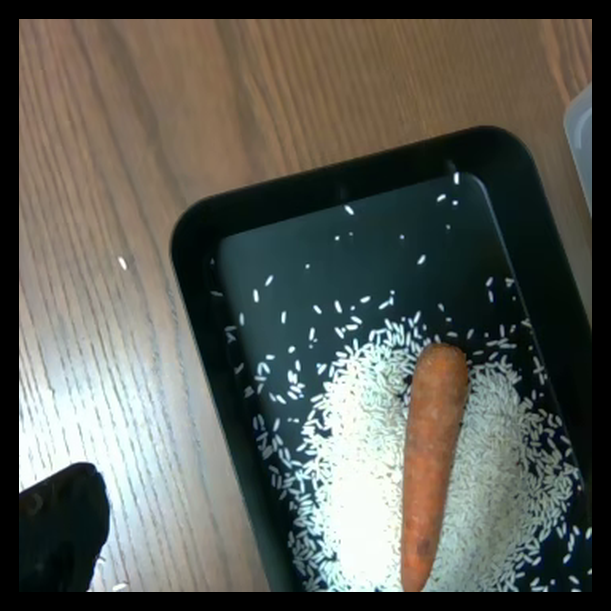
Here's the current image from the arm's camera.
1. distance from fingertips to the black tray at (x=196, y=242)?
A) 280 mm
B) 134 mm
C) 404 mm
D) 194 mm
D
